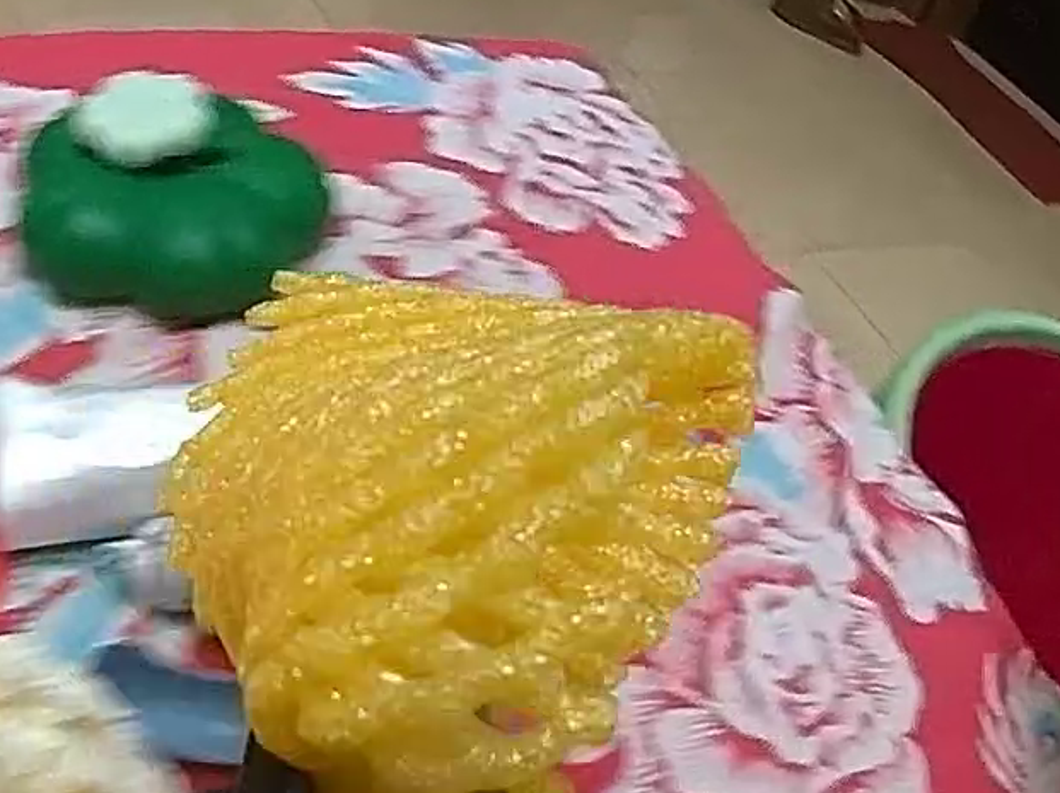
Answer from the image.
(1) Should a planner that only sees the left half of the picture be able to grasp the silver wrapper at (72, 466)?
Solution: Yes
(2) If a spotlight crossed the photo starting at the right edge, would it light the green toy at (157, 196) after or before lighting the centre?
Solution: After
